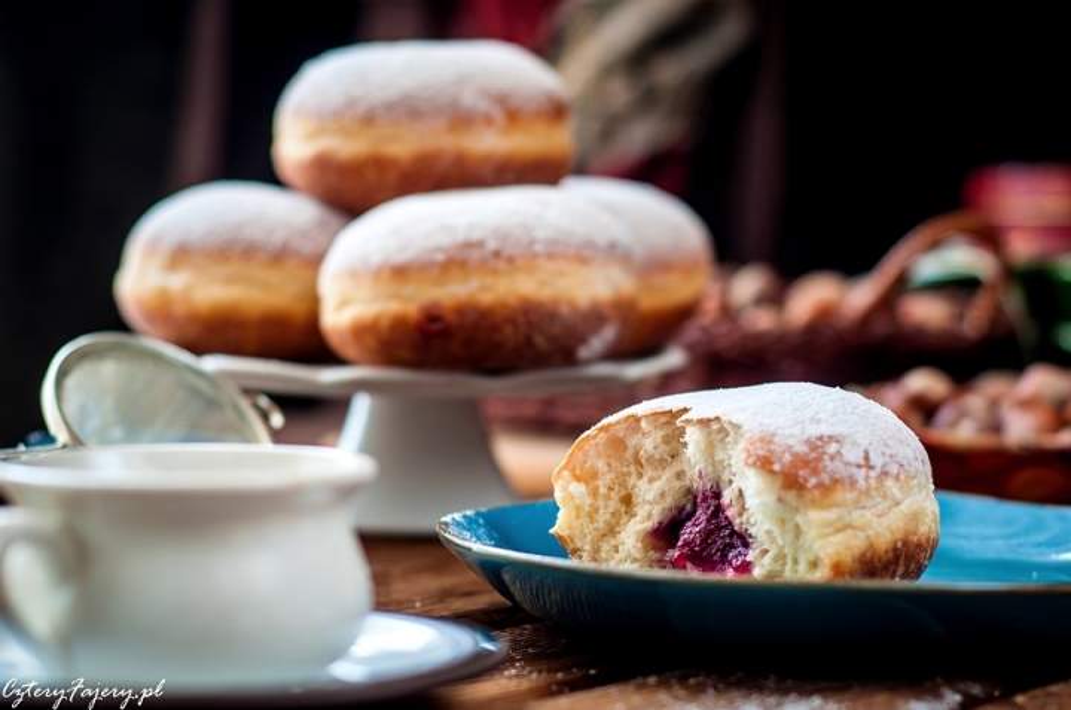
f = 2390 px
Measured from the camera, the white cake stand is 30.6 inches away.
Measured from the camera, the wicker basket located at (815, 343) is 38.6 inches away.
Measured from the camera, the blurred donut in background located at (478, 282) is 28.9 inches away.
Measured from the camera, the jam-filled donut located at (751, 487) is 22.4 inches away.
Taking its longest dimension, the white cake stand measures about 6.0 inches.
